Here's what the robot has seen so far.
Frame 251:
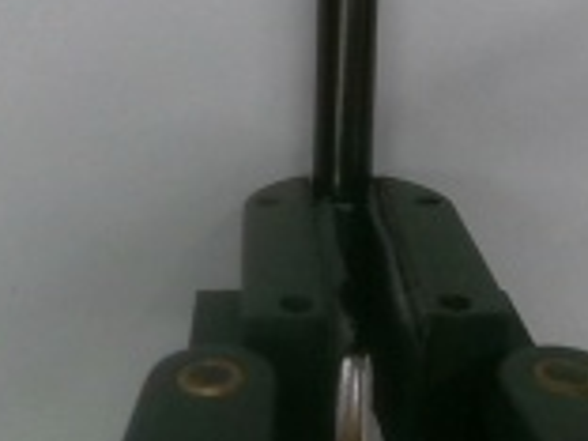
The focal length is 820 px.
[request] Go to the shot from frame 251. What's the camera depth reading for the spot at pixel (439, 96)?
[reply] 11.1 cm.
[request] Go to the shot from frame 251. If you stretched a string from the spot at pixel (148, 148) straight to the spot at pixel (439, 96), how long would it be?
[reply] 3.9 cm.
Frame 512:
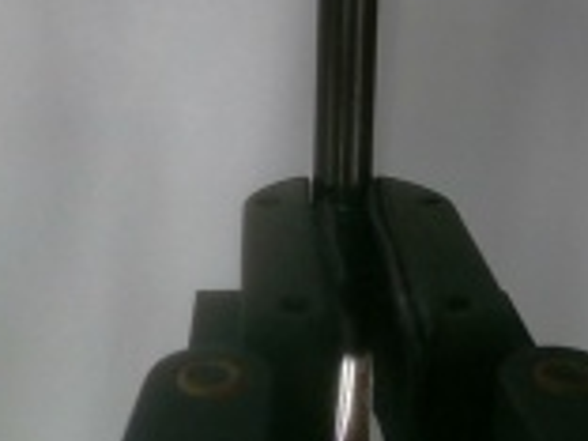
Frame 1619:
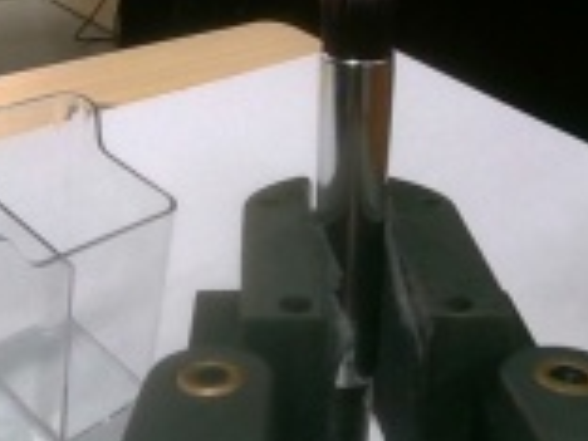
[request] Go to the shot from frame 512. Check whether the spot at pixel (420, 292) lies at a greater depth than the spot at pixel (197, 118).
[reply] No.
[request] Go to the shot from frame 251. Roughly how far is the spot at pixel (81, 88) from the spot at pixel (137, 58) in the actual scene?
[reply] 0.8 cm.
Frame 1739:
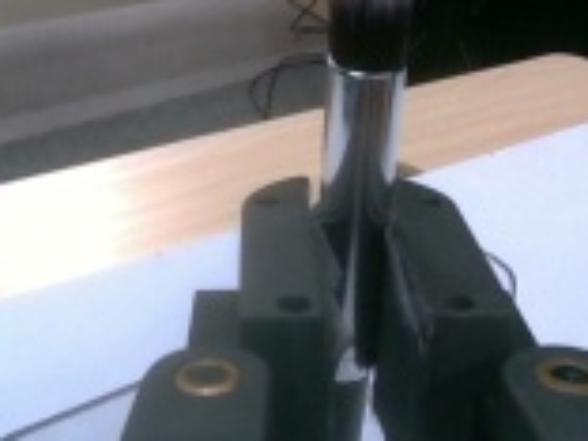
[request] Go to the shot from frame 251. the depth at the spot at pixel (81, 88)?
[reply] 10.6 cm.
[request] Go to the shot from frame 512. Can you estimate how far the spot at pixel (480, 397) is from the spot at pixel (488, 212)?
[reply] 9.5 cm.
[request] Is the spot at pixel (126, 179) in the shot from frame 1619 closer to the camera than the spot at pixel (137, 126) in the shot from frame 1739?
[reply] Yes.
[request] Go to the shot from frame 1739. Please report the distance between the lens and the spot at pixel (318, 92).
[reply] 194.8 cm.
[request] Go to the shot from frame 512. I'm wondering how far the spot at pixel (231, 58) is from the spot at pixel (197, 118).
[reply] 1.4 cm.
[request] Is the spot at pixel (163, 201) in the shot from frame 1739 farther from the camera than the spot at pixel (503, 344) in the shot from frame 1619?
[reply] Yes.
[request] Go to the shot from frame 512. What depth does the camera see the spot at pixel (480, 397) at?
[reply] 7.8 cm.
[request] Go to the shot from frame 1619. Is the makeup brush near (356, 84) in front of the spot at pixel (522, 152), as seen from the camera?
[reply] Yes.
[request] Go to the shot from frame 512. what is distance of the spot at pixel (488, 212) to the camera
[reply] 16.9 cm.
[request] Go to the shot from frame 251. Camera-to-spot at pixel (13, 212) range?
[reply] 10.7 cm.
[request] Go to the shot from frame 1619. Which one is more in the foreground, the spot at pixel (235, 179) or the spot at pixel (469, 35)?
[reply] The spot at pixel (235, 179).
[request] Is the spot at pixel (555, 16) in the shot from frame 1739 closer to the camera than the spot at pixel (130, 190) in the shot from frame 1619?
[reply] No.
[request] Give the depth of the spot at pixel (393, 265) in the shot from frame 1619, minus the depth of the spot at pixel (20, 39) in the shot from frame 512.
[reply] -6.9 cm.
